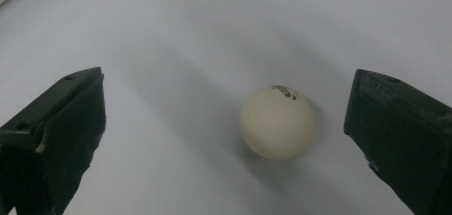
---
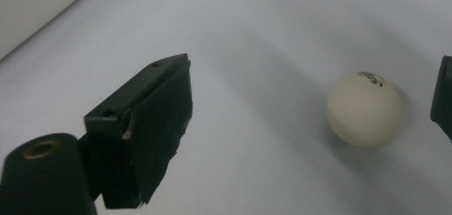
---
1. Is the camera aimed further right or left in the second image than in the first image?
left
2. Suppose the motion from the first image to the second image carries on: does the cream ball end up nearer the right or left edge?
right
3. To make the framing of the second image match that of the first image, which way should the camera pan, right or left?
right
